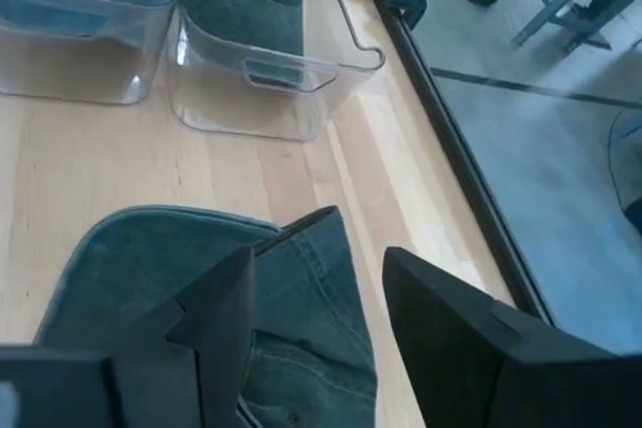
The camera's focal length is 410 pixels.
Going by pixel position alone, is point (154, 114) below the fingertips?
No
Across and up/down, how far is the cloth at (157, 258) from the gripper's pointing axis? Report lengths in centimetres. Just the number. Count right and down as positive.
(-8.7, 6.3)
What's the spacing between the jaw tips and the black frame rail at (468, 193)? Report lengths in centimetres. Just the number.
39.5
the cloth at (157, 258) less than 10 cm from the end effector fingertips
No
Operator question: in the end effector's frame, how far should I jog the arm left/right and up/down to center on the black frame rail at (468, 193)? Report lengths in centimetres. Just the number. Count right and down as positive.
(19.9, 8.9)
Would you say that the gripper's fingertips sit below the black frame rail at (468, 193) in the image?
Yes
